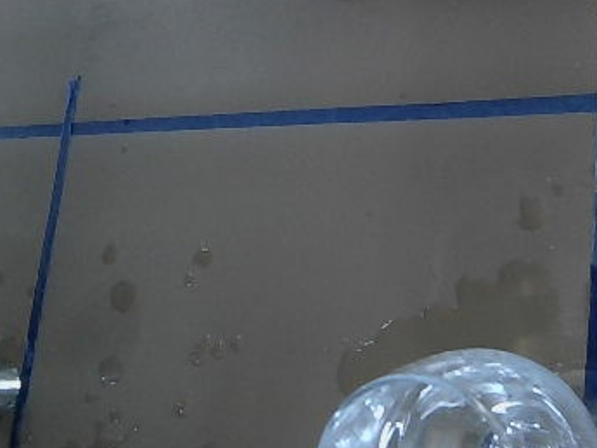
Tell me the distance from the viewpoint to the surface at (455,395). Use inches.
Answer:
8.7
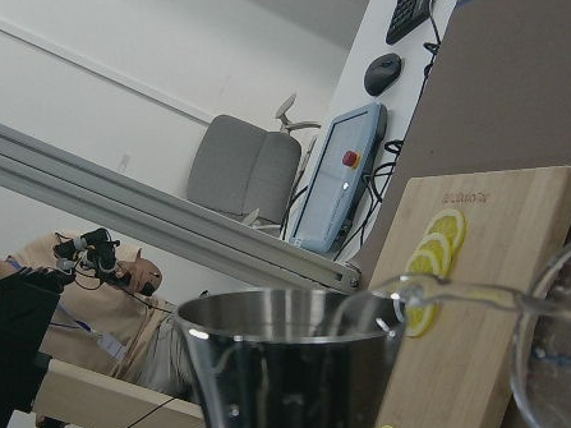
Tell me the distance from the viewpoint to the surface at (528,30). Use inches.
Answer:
24.0
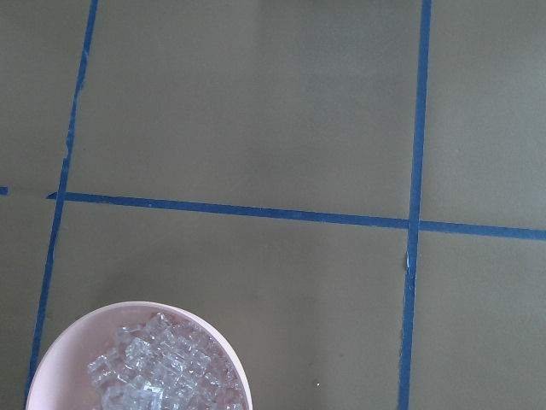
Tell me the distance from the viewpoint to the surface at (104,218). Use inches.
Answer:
18.1
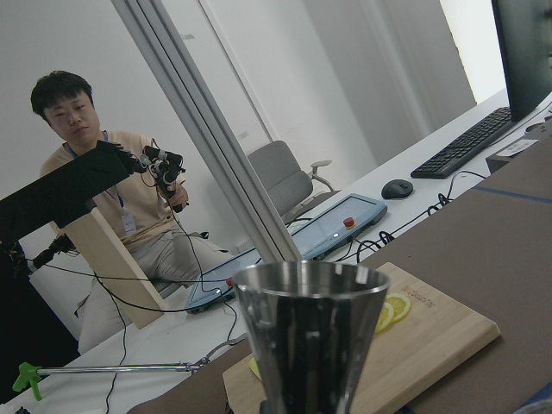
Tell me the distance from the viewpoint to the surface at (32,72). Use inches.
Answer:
86.6
